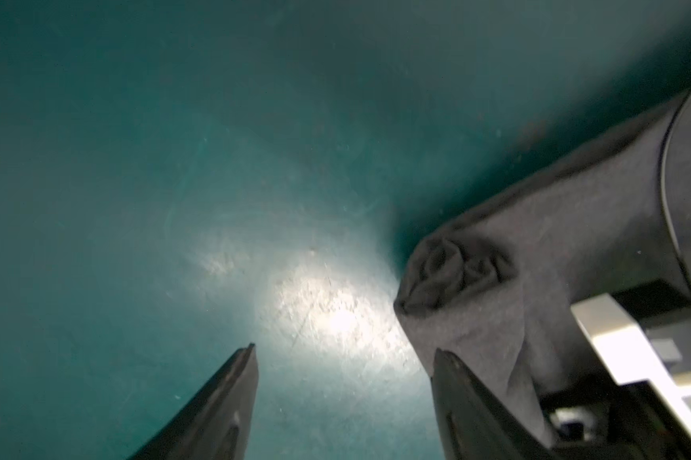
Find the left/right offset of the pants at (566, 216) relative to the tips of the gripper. Right: 13.0 cm.
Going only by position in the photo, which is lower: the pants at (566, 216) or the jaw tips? The jaw tips.
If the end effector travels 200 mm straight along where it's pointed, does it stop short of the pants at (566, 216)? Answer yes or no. No.
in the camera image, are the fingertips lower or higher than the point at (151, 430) Higher.
